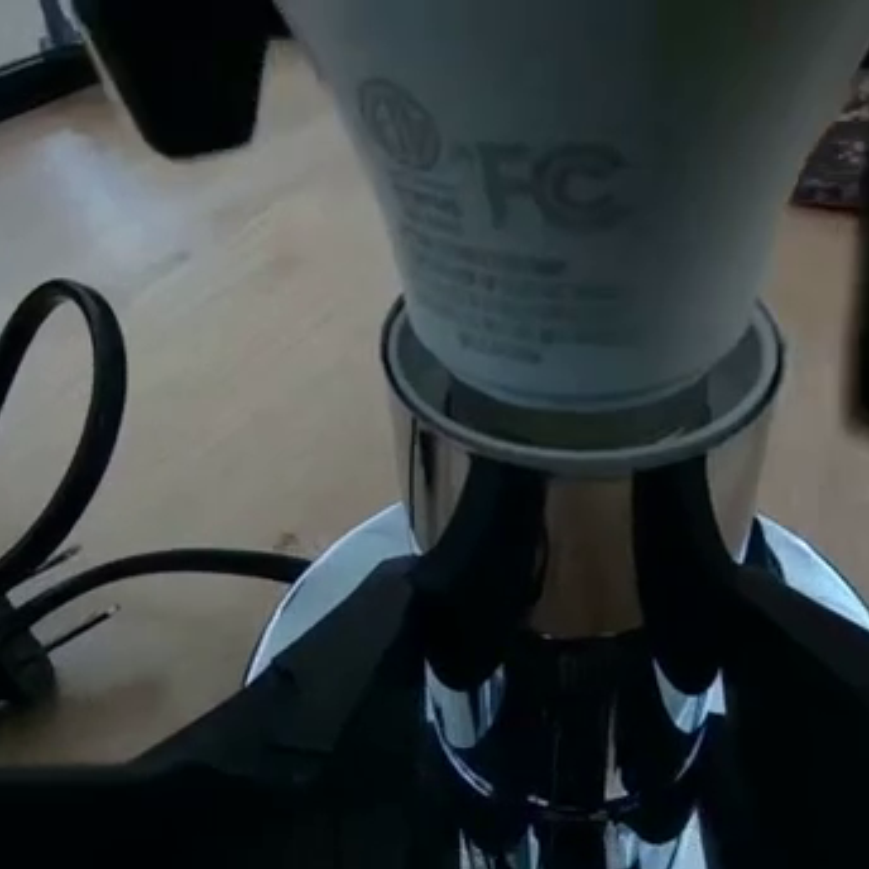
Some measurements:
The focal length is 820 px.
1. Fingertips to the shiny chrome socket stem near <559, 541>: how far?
3.2 centimetres.
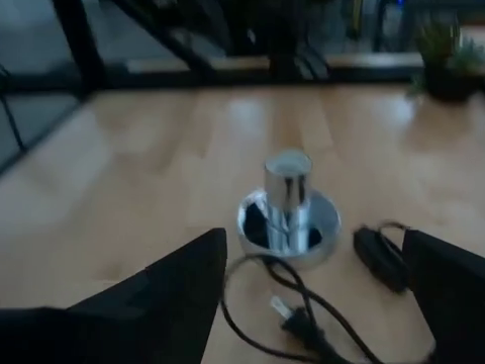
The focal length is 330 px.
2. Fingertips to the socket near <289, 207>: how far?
16.5 centimetres.
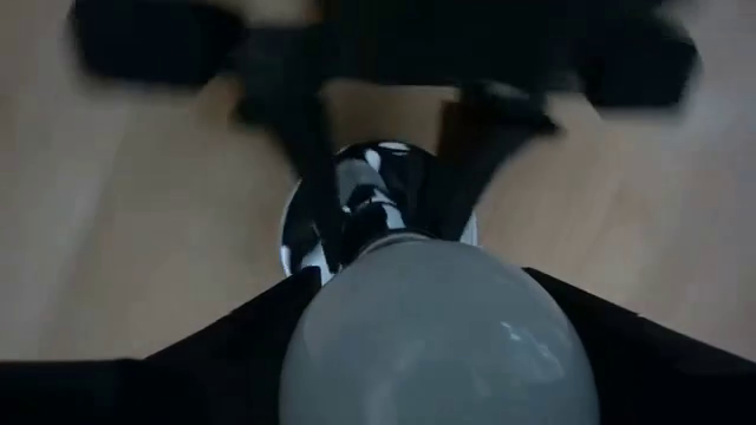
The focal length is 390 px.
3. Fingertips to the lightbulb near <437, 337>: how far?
4.5 centimetres.
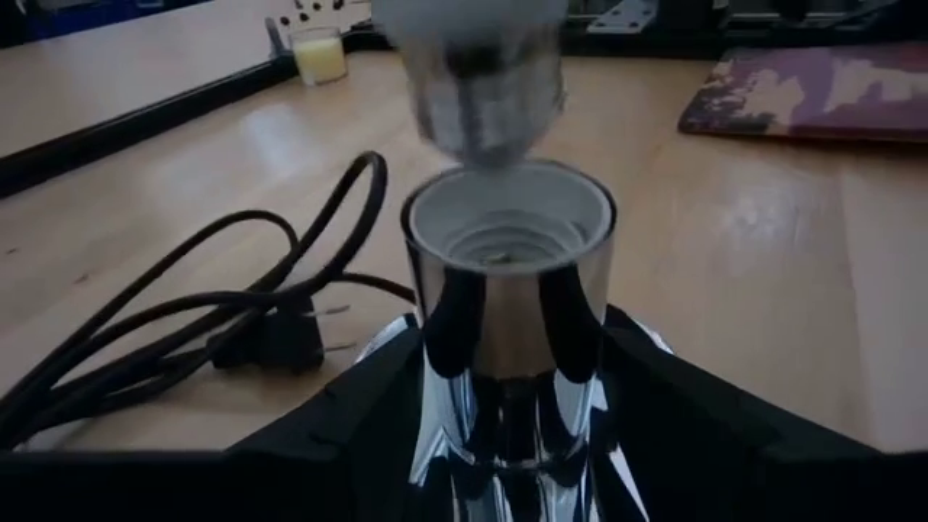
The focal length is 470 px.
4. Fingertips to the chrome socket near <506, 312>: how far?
3.2 centimetres.
